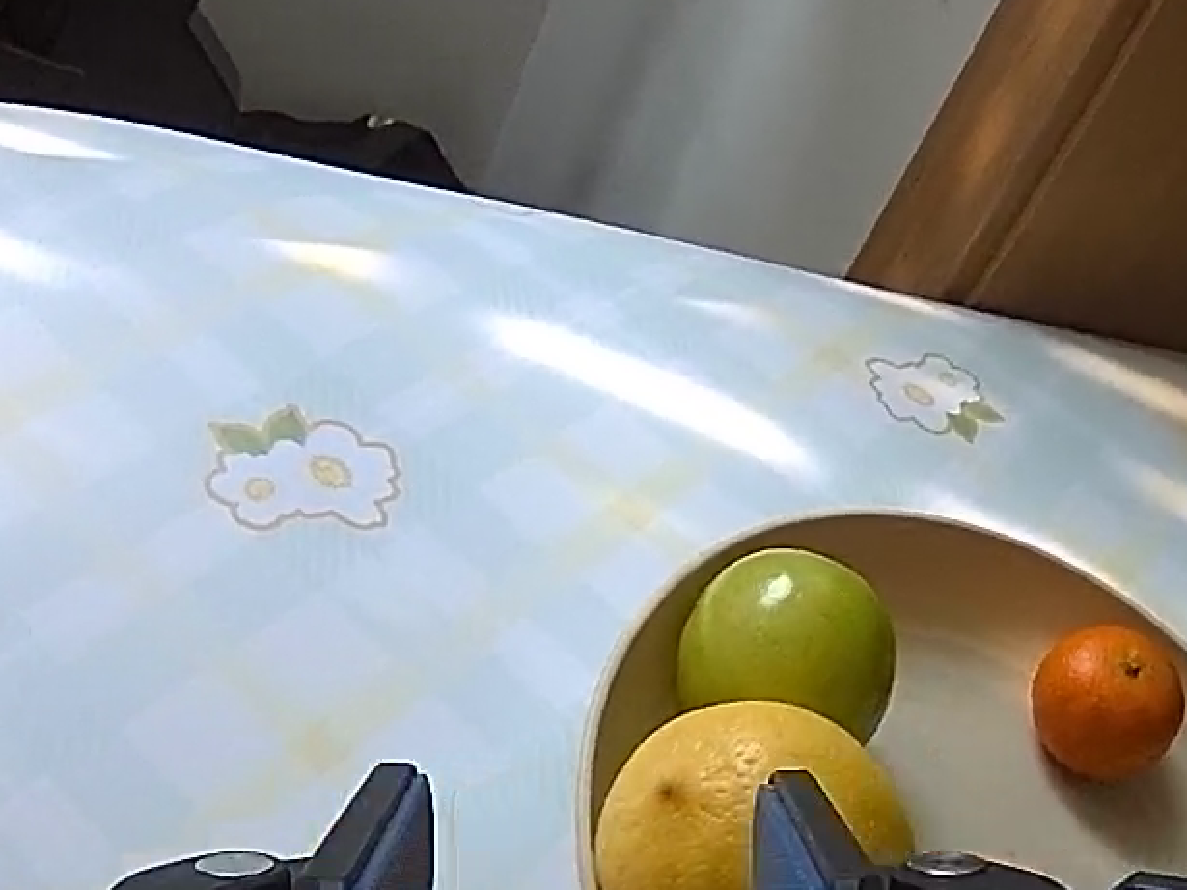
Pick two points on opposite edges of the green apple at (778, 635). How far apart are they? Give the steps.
Actual size: about 4.4 cm
Edge pixels: (688, 620), (896, 655)
Size in the image = sqrt((896 - 688)^2 + (655 - 620)^2) = 211 px
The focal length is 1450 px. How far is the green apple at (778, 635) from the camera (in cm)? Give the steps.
Depth = focal length * actual size / size in the image = 1450 * 4.4 / 211 = 30.2 cm
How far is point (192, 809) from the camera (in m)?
0.263
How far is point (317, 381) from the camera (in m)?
0.353
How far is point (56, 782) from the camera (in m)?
0.256
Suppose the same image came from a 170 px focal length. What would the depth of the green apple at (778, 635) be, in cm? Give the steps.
Depth = focal length * actual size / size in the image = 170 * 4.4 / 211 = 3.5 cm
